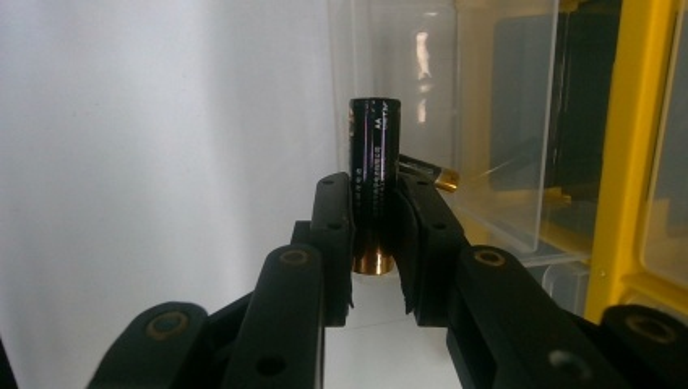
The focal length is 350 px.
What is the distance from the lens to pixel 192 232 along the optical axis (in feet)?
0.720

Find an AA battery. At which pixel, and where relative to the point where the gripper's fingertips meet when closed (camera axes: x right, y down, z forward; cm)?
[374,172], offset (0.0, -1.3, -0.7)

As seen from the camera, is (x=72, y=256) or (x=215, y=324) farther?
(x=72, y=256)

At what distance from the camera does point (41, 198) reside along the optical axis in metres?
0.200

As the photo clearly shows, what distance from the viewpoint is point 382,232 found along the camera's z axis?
10.5 centimetres

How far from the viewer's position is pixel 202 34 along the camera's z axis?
194mm

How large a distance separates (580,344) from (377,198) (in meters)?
0.063

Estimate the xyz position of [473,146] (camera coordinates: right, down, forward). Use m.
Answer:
(0.082, -0.030, 0.223)

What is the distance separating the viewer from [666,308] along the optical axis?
117mm

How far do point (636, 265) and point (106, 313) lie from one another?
27.9cm

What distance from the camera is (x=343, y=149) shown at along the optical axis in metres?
0.223

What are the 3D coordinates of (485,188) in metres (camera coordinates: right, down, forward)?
(0.088, -0.003, 0.218)

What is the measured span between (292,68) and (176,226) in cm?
11.9

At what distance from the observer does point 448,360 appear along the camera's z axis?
0.276 m

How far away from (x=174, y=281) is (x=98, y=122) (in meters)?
0.104

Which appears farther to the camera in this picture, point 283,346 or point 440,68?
point 440,68

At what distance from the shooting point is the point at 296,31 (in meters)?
0.202

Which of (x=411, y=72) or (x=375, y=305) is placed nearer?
(x=411, y=72)
